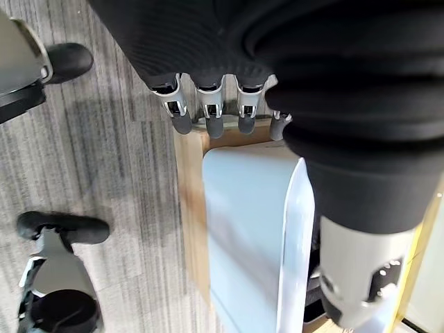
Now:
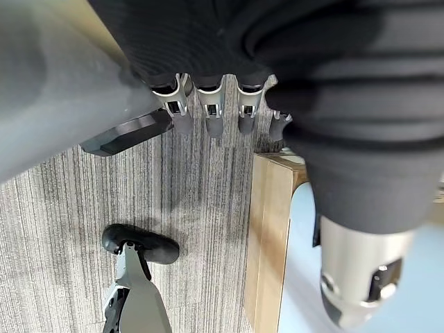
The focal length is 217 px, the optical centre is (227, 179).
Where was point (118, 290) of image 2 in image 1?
[34, 261]
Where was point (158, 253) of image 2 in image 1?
[84, 233]
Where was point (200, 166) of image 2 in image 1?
[117, 142]
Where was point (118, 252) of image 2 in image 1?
[37, 238]
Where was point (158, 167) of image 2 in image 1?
[68, 147]
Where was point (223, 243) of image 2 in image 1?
[155, 215]
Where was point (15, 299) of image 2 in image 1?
out of view
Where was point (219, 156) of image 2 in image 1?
[136, 130]
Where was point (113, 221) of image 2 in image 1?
[26, 209]
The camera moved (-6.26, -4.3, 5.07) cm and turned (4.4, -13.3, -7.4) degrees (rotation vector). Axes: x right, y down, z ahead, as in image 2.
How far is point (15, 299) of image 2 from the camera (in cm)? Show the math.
Match in image 1: out of view, so can't triangulate
Depth ≈ 53.0 cm
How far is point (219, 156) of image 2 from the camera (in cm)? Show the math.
Match in image 1: (136, 130)
Lens distortion: small
Without the rotation = (136, 130) rotated by (-4.4, 13.3, 7.4) degrees = (197, 142)
Disparity in x = 197 − 219 = -22 px
Pixels from centre = 197 − 227 = -30 px
Depth = (focal length × move right − pixels from centre × move ahead) ÷ disparity = (217 × (-6.26) − (-30) × 5.07) ÷ (-22) = (-1358.42 − (-152.1)) ÷ (-22) = -1206.32 ÷ (-22) = 54.8 cm
